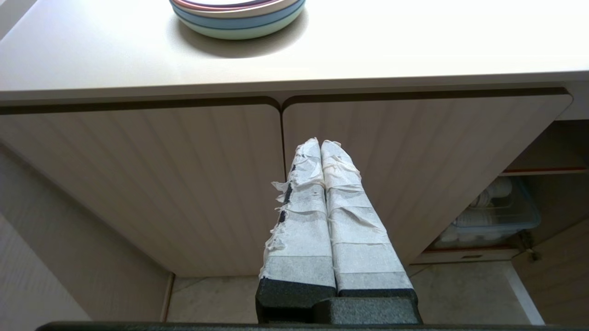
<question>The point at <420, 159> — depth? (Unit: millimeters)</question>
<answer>520 mm</answer>
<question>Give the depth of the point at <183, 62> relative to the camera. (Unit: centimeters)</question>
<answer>39.6 cm</answer>
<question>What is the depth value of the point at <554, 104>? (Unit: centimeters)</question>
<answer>41.7 cm</answer>
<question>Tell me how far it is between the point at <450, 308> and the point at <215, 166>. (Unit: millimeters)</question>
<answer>1018 mm</answer>
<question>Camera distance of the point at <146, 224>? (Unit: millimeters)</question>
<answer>707 mm</answer>
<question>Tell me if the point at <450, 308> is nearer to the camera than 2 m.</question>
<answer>Yes</answer>
